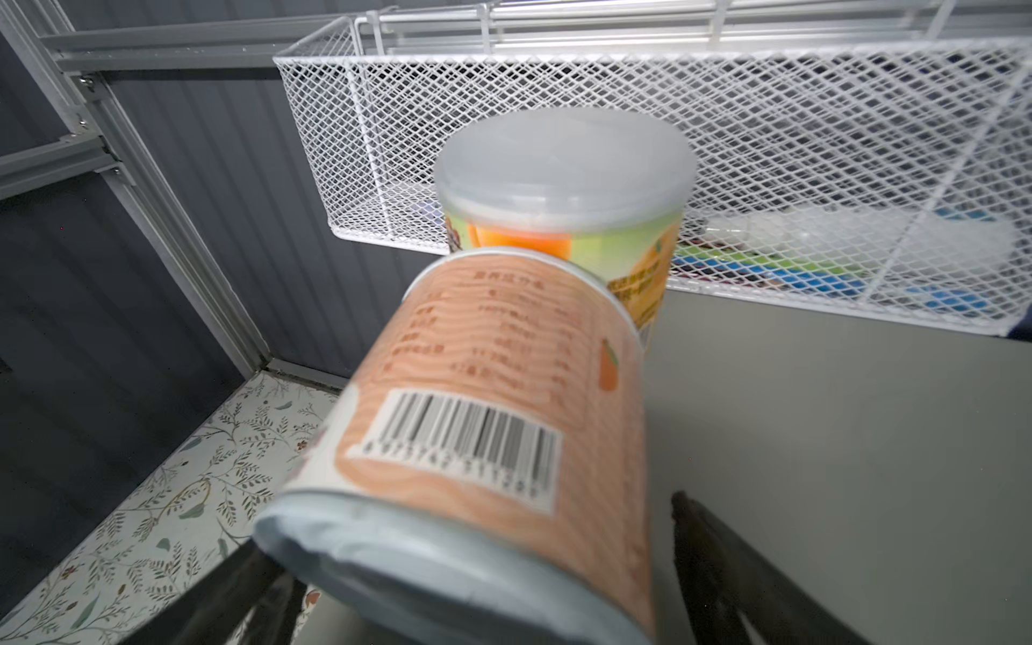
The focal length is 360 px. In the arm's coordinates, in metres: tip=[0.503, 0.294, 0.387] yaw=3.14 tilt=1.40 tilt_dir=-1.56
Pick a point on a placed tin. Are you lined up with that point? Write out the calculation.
Placed tin: pixel (567, 182)
Spot straight below the gripper: (497, 558)
Error right in the picture ≈ 0.022 m
Error up in the picture ≈ 0.041 m
Picture right, in the arm's axes = (cos(yaw), sin(yaw)) = (cos(3.14), sin(3.14)) = (-1.000, 0.002)
Picture up, in the arm's axes = (-sin(yaw), cos(yaw)) = (-0.002, -1.000)
Move = error right × picture right + error up × picture up = 0.022 × (-1.000, 0.002) + 0.041 × (-0.002, -1.000) = (-0.022, -0.041) m
Target = tip + move = (0.503, 0.294) + (-0.022, -0.041) = (0.481, 0.253) m
Distance to move = √((-0.022)² + (-0.041)²) = 0.047 m
Lined up (within 0.02 m)? 0.047 ≥ 0.02, so no
